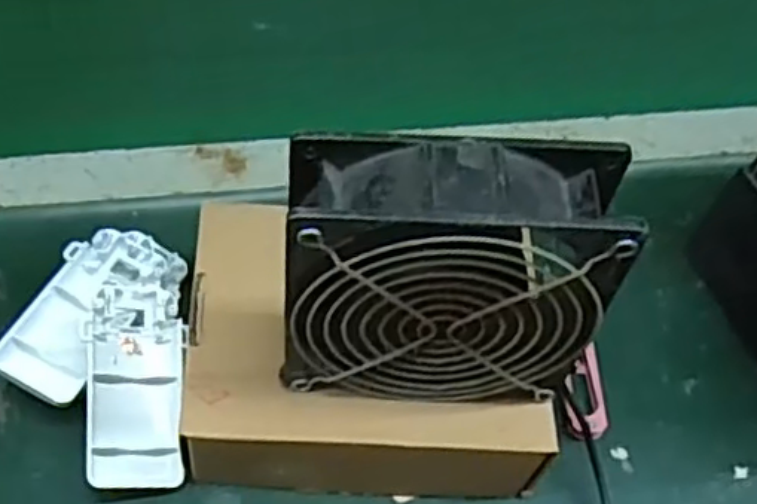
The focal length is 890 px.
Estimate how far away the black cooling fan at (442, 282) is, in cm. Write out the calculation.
Edges: (284, 238), (646, 238)
Physical size ≈ 14.1 cm
Apparent size = 646 − 284 = 362 px
Depth = focal length × physical size ÷ apparent size = 890 × 14.1 ÷ 362 = 34.7 cm
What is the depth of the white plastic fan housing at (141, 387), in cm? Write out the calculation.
Edges: (136, 283), (134, 491)
Physical size ≈ 9.9 cm
Apparent size = √((136 − 134)² + (491 − 283)²) = 208 px
Depth = focal length × physical size ÷ apparent size = 890 × 9.9 ÷ 208 = 42.4 cm
